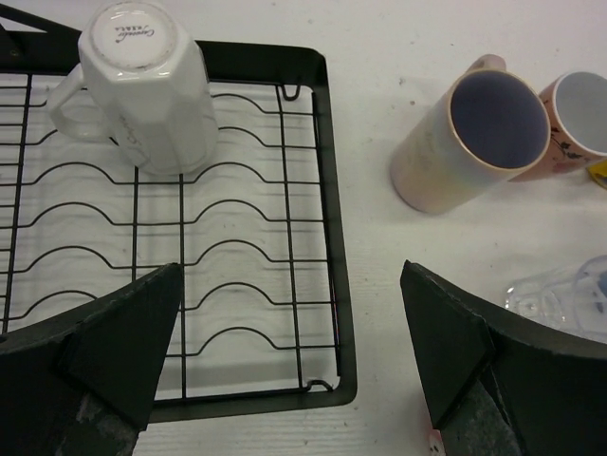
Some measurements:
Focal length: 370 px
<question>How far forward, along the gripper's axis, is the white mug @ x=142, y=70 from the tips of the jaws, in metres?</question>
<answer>0.128 metres</answer>
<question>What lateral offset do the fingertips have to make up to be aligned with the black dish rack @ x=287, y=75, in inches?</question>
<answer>Left 0.4 inches</answer>
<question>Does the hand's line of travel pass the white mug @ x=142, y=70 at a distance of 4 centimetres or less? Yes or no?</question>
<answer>No</answer>
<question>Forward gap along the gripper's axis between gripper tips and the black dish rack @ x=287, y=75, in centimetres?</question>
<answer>25.7 centimetres</answer>
